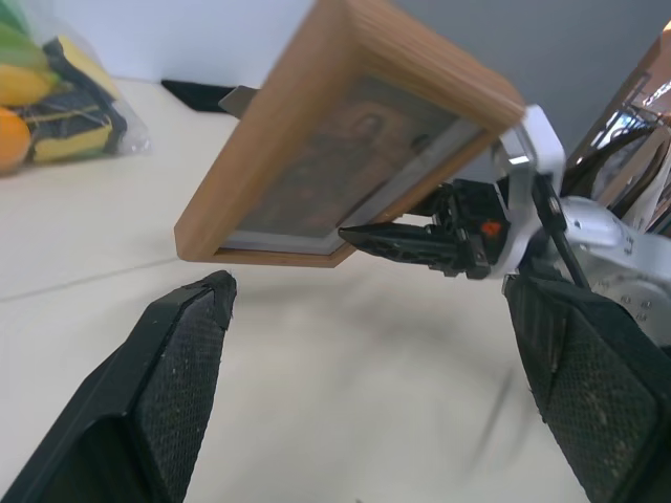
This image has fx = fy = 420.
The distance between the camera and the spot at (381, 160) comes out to 20cm.
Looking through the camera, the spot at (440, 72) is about 15cm away.
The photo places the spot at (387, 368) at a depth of 32cm.
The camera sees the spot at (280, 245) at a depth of 26cm.
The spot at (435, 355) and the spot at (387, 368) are 6cm apart.
